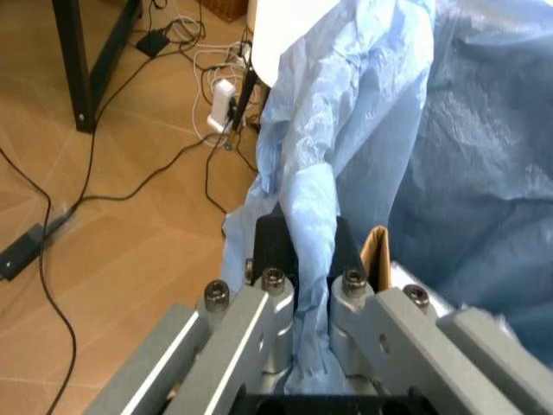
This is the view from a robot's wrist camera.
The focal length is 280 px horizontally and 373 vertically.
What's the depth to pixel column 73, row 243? about 85.0 cm
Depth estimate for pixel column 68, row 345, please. about 73.0 cm
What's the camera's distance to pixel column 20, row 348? about 69.4 cm
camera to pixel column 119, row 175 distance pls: about 101.2 cm
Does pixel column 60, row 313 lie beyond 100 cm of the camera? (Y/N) N
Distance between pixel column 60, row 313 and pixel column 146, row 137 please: about 57.9 cm
